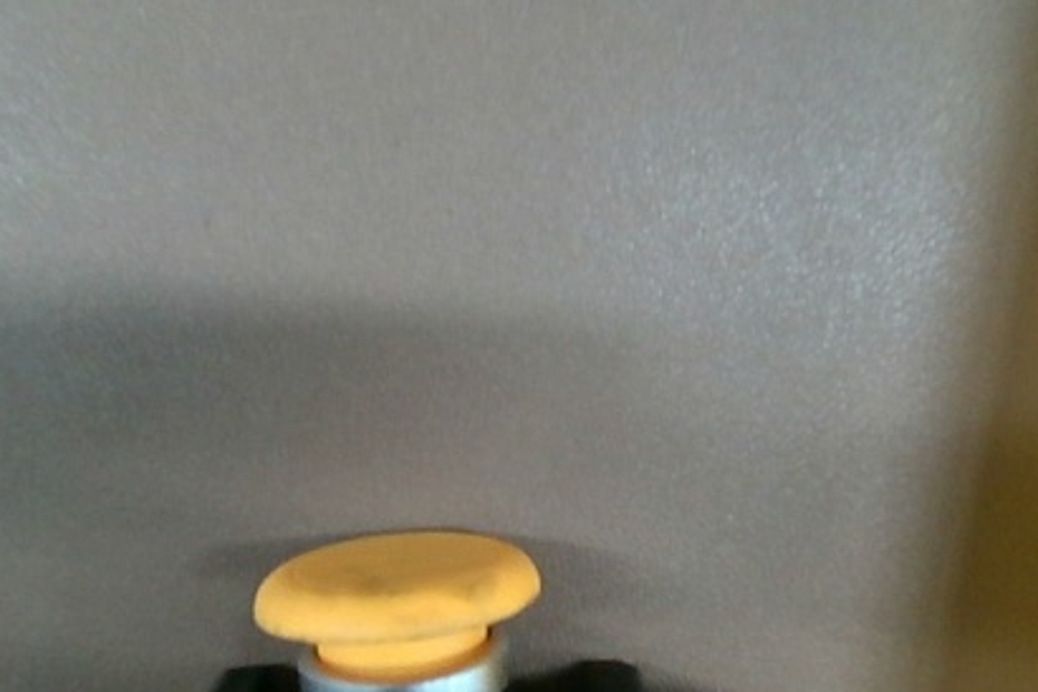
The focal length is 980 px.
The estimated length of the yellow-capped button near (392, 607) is 36 mm.
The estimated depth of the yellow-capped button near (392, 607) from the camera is 120 mm.
